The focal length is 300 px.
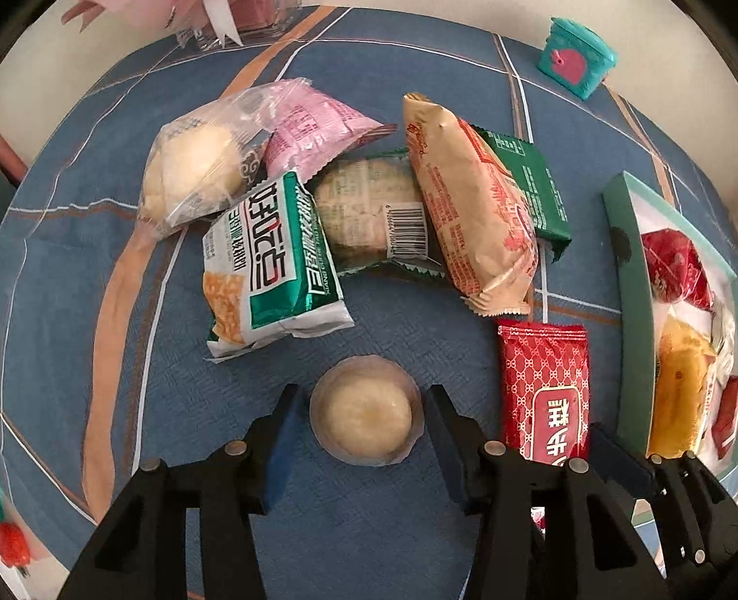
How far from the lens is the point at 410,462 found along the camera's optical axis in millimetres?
114

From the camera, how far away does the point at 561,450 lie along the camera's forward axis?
4.17 inches

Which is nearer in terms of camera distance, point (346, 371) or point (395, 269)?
point (346, 371)

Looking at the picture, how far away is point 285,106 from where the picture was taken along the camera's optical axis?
0.378 feet

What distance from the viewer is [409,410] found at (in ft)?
0.303

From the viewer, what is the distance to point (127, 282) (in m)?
0.130

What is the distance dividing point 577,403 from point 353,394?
0.113 meters

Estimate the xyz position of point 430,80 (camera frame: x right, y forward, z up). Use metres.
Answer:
(0.050, 0.186, 0.176)

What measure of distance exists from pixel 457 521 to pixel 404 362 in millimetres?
82

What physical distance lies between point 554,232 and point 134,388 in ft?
0.748

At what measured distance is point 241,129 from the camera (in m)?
0.101

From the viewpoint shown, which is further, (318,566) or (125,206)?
(125,206)

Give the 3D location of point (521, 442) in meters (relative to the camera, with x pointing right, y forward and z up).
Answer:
(0.068, 0.108, -0.062)

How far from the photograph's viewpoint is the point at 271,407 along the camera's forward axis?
4.65 inches

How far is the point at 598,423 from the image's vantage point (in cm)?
11.2

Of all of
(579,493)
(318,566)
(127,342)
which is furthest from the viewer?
(127,342)

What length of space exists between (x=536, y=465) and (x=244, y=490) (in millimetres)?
83

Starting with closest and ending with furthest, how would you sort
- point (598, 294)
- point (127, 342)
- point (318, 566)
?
point (318, 566)
point (127, 342)
point (598, 294)

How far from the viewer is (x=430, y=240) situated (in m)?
0.126

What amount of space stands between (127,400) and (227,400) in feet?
0.212

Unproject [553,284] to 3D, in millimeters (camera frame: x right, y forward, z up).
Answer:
(102, 142, 10)

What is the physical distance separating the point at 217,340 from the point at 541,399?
0.144m
